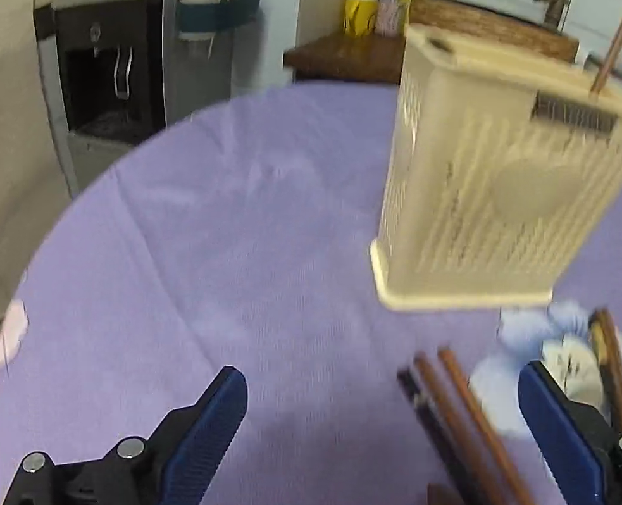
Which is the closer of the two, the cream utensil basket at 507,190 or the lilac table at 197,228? the cream utensil basket
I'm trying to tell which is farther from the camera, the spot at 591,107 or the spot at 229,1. The spot at 229,1 is the farther one.
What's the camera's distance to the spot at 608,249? Its depth is about 11 in.
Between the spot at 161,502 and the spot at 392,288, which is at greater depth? The spot at 392,288 is deeper.
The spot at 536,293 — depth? I'd estimate 9 in.
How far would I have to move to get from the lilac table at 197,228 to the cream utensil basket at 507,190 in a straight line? My estimate is 8 in.
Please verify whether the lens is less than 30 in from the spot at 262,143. yes
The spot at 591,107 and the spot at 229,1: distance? Looks like 25 in.
